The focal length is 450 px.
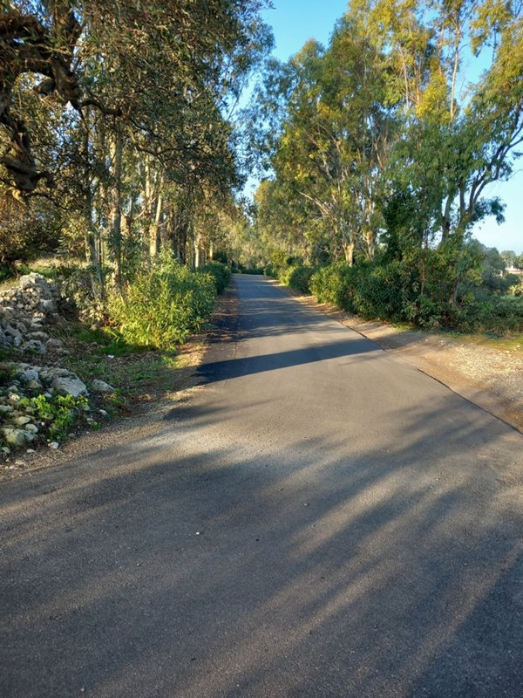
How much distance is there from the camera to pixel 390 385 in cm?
848

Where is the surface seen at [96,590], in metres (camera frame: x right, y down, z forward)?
(-1.02, 1.49, 2.81)

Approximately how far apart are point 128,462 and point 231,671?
9.00 ft

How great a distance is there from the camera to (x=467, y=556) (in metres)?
3.28

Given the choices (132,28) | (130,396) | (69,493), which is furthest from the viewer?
(130,396)

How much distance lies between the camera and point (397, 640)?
2.48 m

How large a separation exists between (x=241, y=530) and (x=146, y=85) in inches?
245

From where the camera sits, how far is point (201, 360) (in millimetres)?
9961

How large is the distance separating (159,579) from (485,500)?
2.96 m

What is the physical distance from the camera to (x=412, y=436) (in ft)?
18.9

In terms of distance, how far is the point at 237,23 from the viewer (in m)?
7.03

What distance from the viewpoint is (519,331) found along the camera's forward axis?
14.1 m

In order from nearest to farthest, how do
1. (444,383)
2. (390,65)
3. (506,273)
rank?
(444,383) → (390,65) → (506,273)

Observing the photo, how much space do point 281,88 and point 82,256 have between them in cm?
1784

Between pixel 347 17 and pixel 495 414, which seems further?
pixel 347 17

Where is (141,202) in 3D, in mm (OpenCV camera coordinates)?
(-5327, -6489, 20172)

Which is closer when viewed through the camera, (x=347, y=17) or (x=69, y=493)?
(x=69, y=493)

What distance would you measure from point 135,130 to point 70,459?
6.03 metres

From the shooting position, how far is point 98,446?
5.07 meters

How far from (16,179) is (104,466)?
5.80m

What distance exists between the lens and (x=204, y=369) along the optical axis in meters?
9.14

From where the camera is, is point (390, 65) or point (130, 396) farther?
point (390, 65)

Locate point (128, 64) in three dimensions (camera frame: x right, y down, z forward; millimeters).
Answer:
(-1725, -3694, 5891)
